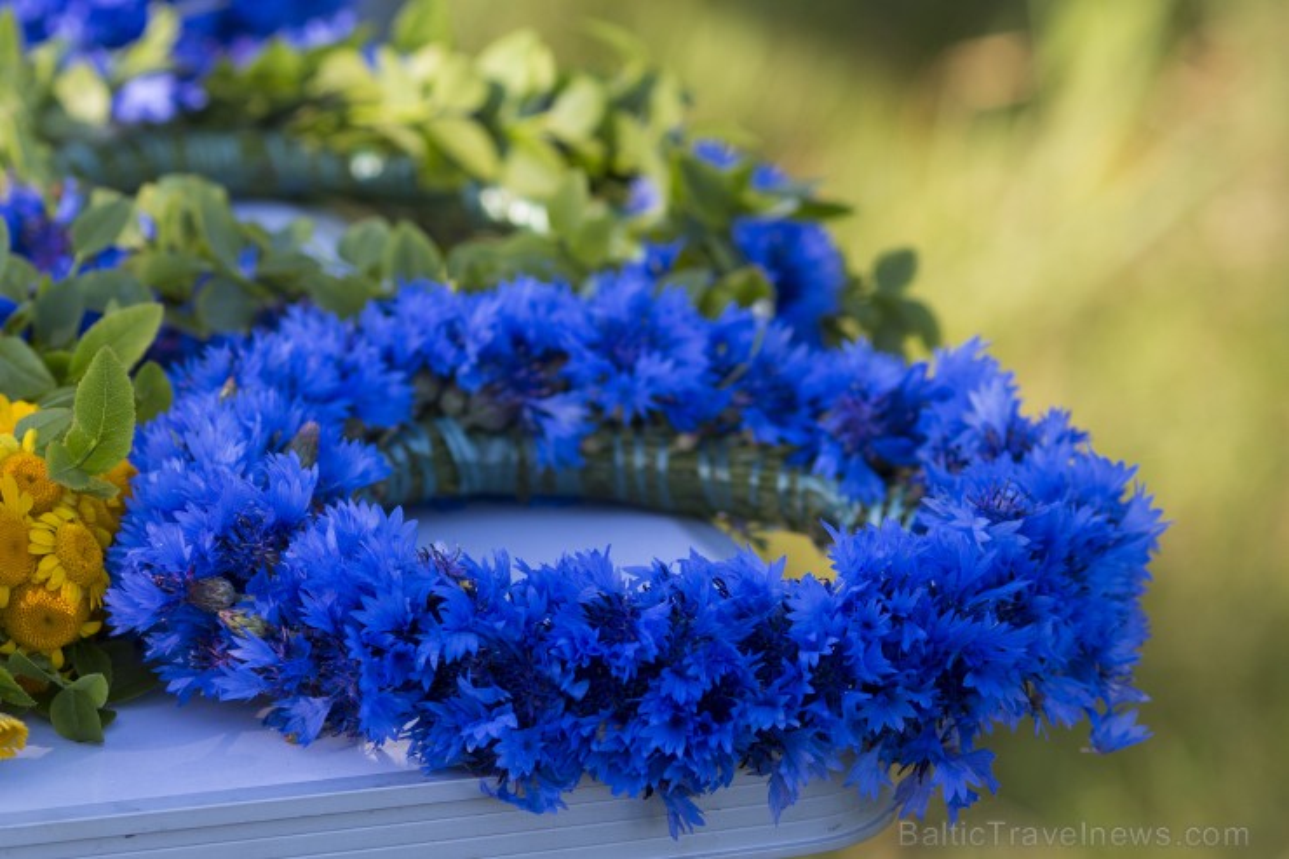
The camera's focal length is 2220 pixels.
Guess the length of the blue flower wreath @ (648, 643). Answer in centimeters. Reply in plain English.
Approximately 27.7 cm.
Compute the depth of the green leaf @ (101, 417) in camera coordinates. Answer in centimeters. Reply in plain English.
Close to 61.0 cm.
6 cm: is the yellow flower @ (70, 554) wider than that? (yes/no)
No.
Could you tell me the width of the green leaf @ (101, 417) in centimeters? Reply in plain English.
Around 1.7 cm, I'd say.
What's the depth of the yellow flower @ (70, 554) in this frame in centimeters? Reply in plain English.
60.9 cm from the camera.
